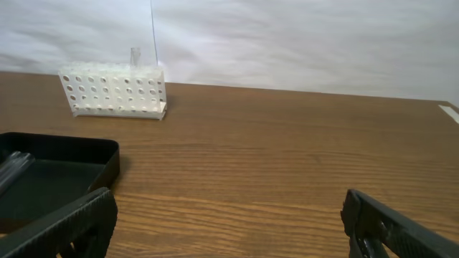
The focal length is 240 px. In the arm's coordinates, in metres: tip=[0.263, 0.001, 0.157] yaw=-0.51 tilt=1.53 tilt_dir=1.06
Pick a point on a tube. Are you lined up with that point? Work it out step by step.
Tube: pixel (12, 170)
Going straight down, the gripper lands: below the image
Gap right in the image ≈ -0.298 m
Gap up in the image ≈ 0.177 m
Image right, in the arm's axes = (cos(yaw), sin(yaw)) = (cos(-0.51), sin(-0.51)) = (0.873, -0.488)
Image up, in the arm's axes = (-sin(yaw), cos(yaw)) = (0.488, 0.873)
Move = gap right × image right + gap up × image up = -0.298 × (0.873, -0.488) + 0.177 × (0.488, 0.873) = (-0.174, 0.300) m
New position = tip + move = (0.263, 0.001) + (-0.174, 0.300) = (0.089, 0.301) m
Length of the move = √((-0.174)² + 0.300²) = 0.347 m
Lined up (within 0.02 m)? 0.347 ≥ 0.02, so no
